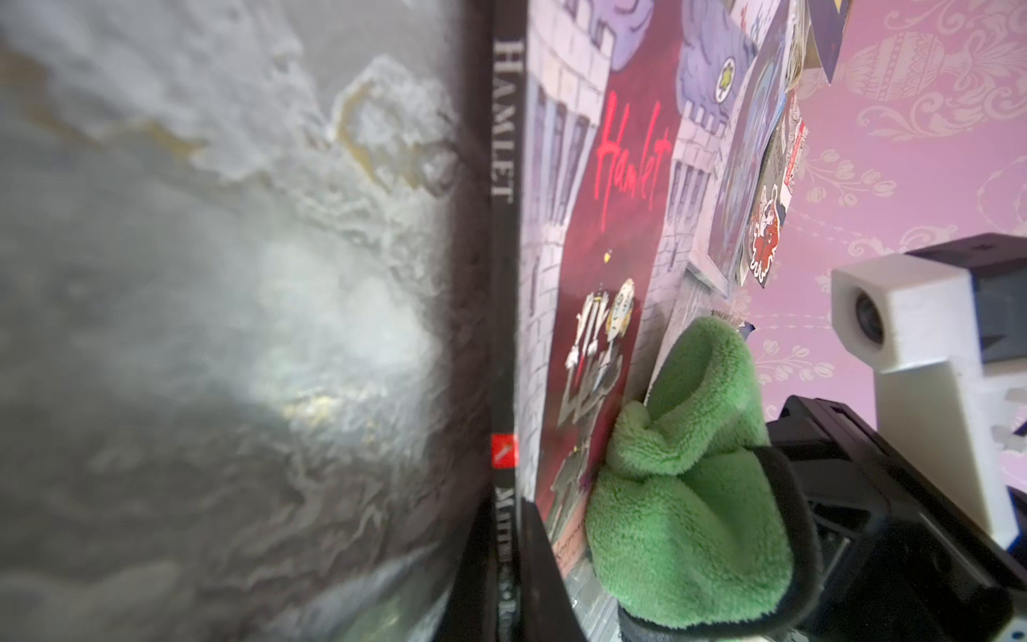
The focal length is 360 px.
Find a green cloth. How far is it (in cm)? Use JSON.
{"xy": [682, 520], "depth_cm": 13.1}
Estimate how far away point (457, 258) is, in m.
0.07
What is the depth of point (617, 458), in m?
0.15
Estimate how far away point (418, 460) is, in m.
0.07
